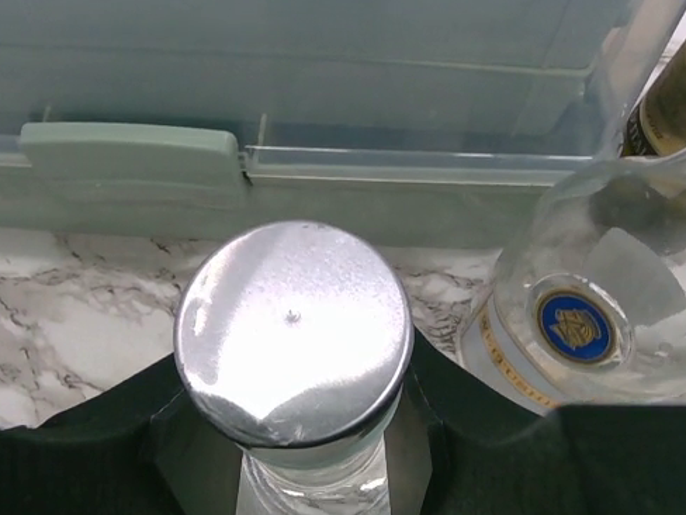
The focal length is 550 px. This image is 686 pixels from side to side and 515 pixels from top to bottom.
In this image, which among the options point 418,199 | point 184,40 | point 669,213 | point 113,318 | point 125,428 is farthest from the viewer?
point 113,318

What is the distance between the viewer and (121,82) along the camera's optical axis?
0.216 meters

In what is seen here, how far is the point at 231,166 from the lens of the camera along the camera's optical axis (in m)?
0.228

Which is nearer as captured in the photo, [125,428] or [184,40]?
[125,428]

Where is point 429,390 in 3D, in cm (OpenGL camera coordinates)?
(1.4, -2.1, -8.8)

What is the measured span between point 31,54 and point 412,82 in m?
0.147

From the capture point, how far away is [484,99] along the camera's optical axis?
230mm

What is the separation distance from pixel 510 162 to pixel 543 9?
6.7 cm

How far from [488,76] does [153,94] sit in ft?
0.446

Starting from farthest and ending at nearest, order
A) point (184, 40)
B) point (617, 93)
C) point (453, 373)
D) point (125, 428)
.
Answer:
point (617, 93) → point (184, 40) → point (453, 373) → point (125, 428)

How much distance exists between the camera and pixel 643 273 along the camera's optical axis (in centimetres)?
16.1

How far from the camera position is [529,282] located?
0.645 ft

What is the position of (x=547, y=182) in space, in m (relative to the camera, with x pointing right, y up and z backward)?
(0.091, 0.033, -0.244)

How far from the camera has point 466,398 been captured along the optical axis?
0.273ft

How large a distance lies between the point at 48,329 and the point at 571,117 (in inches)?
12.14

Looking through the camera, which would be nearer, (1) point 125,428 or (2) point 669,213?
(1) point 125,428

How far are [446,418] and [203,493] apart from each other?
43mm

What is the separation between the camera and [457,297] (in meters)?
0.338

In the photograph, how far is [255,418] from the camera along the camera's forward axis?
72mm

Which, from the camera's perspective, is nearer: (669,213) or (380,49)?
(669,213)

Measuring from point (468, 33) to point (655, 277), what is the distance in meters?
0.106

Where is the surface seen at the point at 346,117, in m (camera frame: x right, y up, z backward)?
(0.001, 0.061, -0.238)

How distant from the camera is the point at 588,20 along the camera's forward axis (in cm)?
19.4
